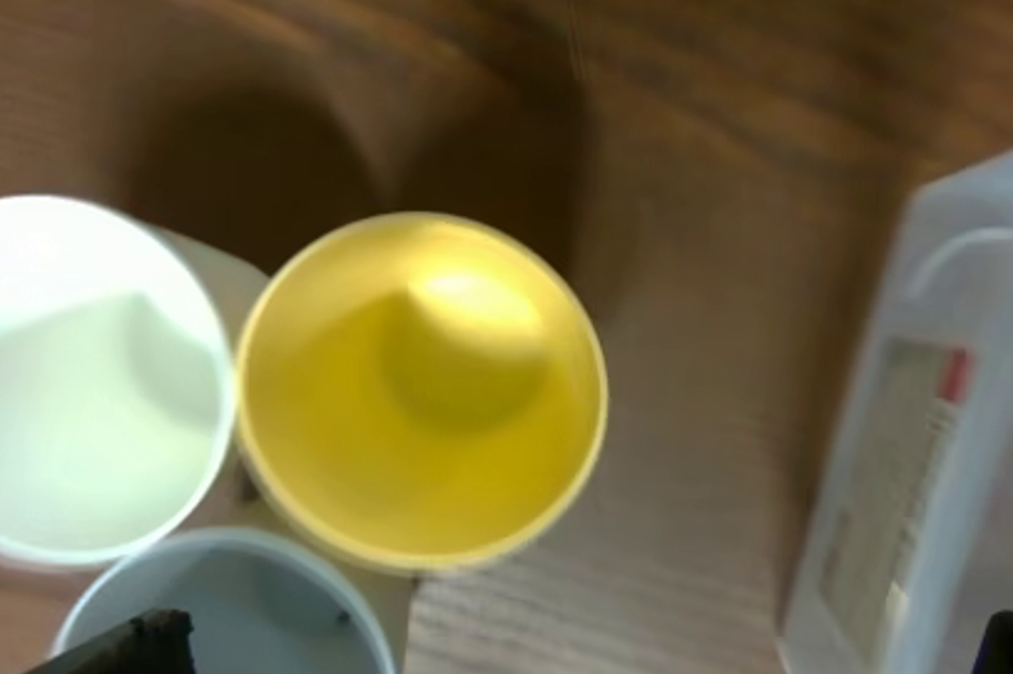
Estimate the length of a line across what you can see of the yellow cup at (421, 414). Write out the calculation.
True span ≈ 7.3 cm
Endpoints: (421, 215), (421, 568)
Span in the image = 568 - 215 = 353 px
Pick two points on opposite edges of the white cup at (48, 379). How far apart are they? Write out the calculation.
True span ≈ 7.8 cm
Endpoints: (16, 564), (79, 201)
Span in the image = √((79 - 16)² + (564 - 201)²) = 368 px
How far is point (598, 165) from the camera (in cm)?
24.0
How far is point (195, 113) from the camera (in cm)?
23.4
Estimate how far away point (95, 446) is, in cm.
19.7
